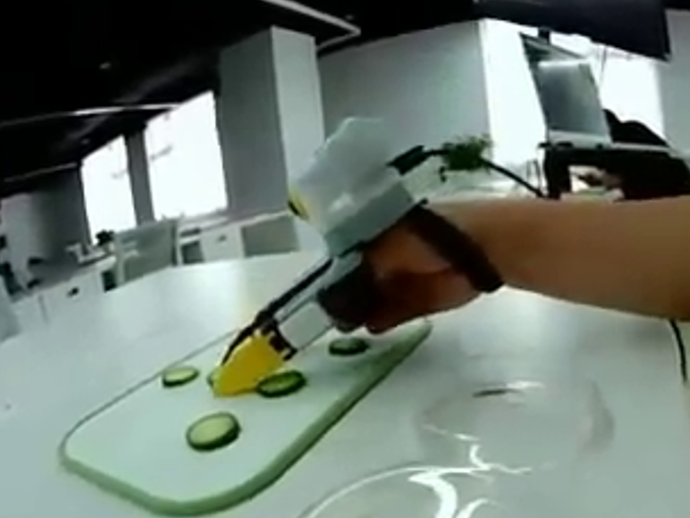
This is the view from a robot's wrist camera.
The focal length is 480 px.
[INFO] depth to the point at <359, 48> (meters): 5.07
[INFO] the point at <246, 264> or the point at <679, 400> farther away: point at <246, 264>
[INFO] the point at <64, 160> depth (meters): 6.69
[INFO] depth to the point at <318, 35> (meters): 4.90
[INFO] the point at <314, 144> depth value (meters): 4.77
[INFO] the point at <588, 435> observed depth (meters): 0.20
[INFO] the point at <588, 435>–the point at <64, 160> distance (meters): 8.21
